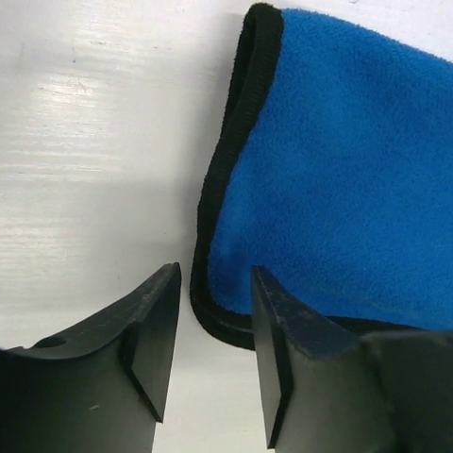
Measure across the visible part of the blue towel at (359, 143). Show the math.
True size ≈ 12.9 cm
Endpoints: (359, 26), (359, 318)
Size in pixels = 318 - 26 = 292 px
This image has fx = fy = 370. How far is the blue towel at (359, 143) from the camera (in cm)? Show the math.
Depth = focal length × true size / size in pixels = 370 × 12.9 / 292 = 16.3 cm
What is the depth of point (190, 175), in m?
0.151
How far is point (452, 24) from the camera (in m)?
0.151
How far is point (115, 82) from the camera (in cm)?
13.5
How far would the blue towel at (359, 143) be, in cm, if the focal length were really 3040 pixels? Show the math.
Depth = focal length × true size / size in pixels = 3040 × 12.9 / 292 = 134.3 cm
